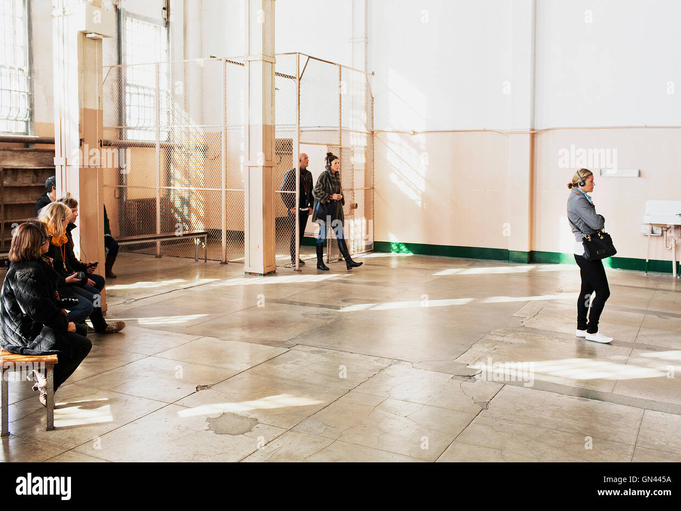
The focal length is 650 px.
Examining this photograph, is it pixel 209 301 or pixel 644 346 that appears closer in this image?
pixel 644 346

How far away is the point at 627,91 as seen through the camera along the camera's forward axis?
437 inches

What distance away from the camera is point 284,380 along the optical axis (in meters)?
5.54

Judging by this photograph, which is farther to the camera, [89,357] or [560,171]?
[560,171]

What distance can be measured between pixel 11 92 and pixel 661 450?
37.0 feet

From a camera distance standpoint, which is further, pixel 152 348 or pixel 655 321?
pixel 655 321

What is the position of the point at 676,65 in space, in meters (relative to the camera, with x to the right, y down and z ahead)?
(5.52, -3.11, 10.68)

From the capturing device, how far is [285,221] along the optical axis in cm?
1500

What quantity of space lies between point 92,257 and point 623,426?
5765mm

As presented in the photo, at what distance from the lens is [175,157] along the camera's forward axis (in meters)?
14.1

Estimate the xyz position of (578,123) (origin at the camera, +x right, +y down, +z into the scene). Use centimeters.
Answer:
(422, -235, 1156)

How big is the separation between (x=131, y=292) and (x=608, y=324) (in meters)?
6.27

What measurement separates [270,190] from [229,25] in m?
6.00

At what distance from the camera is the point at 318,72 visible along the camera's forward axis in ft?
44.6

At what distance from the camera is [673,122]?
35.4 feet

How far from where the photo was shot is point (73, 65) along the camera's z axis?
721cm

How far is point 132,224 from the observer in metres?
13.8

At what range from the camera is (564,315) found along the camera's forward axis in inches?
316

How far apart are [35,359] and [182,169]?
10.1m

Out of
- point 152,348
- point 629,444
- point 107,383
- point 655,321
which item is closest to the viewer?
point 629,444

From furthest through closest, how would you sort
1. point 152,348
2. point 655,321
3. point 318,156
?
point 318,156 > point 655,321 > point 152,348

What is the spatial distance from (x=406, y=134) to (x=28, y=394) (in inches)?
370

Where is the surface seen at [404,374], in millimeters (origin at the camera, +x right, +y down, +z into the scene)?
(565, 1047, 5751)
